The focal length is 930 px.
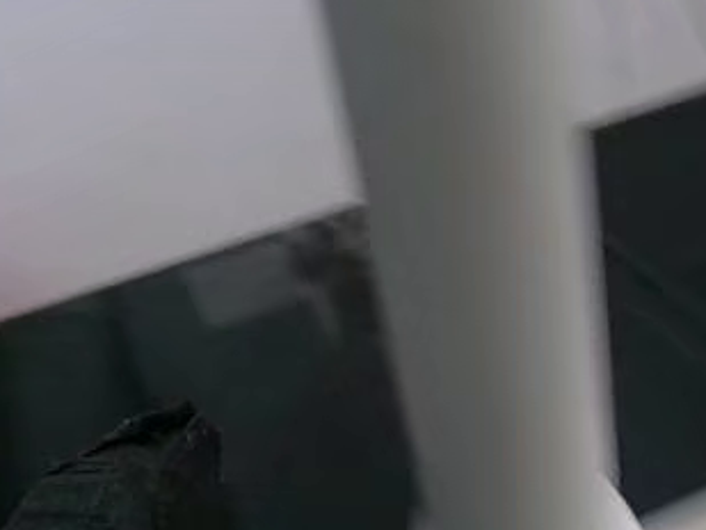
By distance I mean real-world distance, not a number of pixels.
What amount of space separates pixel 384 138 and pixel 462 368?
4.7 cm

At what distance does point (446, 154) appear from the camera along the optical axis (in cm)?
15.6

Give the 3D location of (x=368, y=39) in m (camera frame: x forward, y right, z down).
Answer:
(0.152, 0.003, -0.036)

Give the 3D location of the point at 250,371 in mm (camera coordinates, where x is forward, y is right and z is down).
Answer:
(404, -44, 47)

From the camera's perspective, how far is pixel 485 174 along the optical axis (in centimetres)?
15.7

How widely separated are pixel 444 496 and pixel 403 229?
0.064 m

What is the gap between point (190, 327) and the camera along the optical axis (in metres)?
0.445

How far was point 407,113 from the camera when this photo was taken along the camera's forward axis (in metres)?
0.155

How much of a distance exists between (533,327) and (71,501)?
0.108m

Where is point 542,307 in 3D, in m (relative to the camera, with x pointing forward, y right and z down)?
(0.170, 0.036, 0.008)

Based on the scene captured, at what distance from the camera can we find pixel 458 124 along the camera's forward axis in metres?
0.154

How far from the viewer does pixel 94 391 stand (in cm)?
41.4

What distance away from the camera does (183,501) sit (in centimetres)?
9.2

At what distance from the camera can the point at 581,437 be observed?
0.186m

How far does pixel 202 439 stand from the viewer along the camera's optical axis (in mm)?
100
